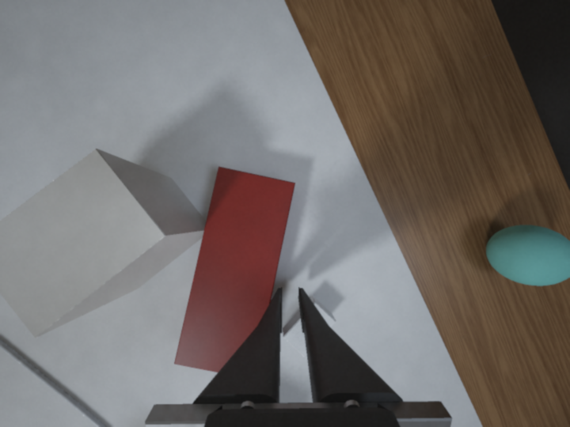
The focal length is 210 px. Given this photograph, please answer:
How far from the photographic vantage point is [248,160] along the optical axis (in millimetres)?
168

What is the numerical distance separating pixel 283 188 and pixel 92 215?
10.3 centimetres

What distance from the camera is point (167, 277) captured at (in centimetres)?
16.3

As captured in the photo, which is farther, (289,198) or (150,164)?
(150,164)

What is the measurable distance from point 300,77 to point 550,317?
286 mm

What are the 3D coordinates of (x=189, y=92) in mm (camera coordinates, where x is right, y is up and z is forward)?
(-78, 99, 168)

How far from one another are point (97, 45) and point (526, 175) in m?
0.37

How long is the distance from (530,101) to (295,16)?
0.21m

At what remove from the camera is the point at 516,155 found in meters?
0.17

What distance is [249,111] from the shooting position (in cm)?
16.9

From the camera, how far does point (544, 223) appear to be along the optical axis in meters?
0.17

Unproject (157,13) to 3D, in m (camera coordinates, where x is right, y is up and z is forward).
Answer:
(-0.105, 0.165, 0.170)

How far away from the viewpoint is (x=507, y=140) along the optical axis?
17.4 centimetres

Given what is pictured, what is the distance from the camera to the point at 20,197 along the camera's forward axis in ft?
0.53

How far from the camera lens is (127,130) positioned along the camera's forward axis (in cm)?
16.6

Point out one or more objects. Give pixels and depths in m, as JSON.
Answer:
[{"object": "block", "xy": [295, 327], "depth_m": 0.150}, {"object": "ball", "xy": [530, 255], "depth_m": 0.135}, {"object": "box", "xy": [233, 266], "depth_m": 0.142}]
